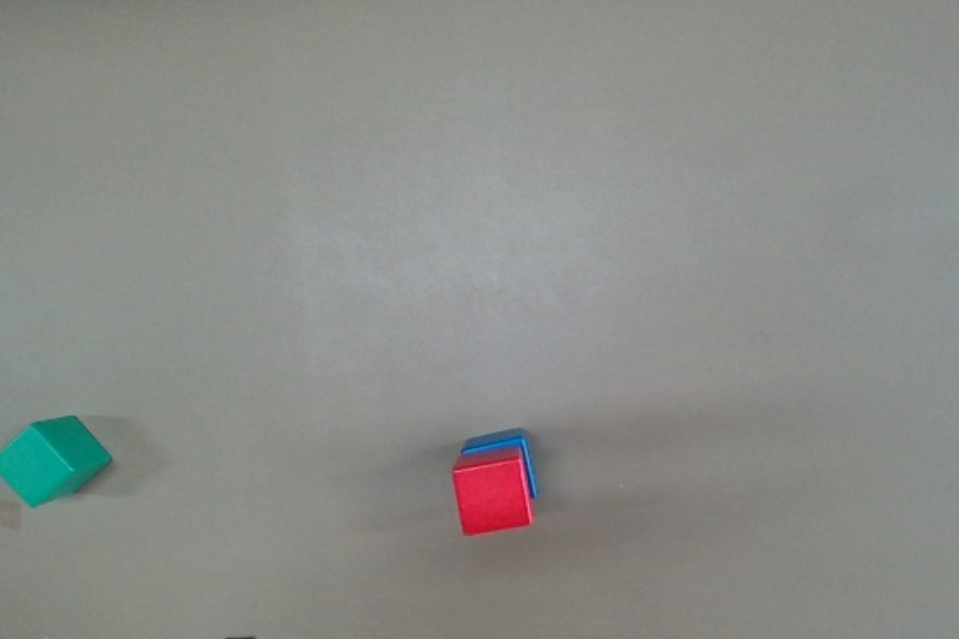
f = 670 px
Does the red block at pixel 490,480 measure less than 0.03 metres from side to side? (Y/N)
N.
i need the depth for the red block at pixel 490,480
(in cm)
I'd estimate 46.2 centimetres.
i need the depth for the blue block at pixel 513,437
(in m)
Somewhere near 0.512 metres.
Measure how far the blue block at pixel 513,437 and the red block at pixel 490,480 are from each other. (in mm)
I get 60 millimetres.
